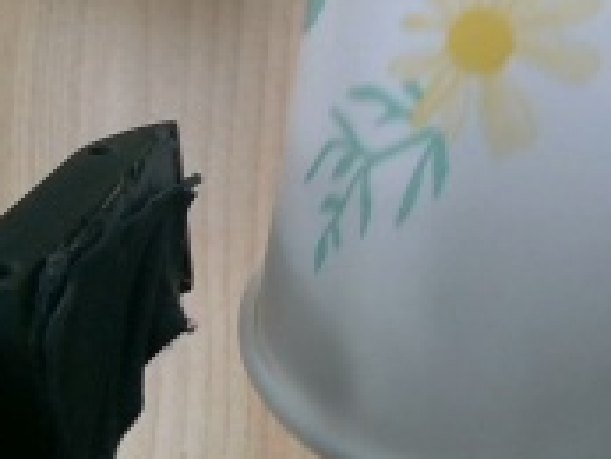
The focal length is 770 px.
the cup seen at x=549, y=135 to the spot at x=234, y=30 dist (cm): 16.2
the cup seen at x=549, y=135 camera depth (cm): 6.7
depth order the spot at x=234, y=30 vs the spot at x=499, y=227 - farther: spot at x=234, y=30
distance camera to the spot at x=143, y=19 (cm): 21.7
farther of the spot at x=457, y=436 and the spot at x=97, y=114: spot at x=97, y=114
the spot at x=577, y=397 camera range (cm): 8.5
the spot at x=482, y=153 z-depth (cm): 6.9
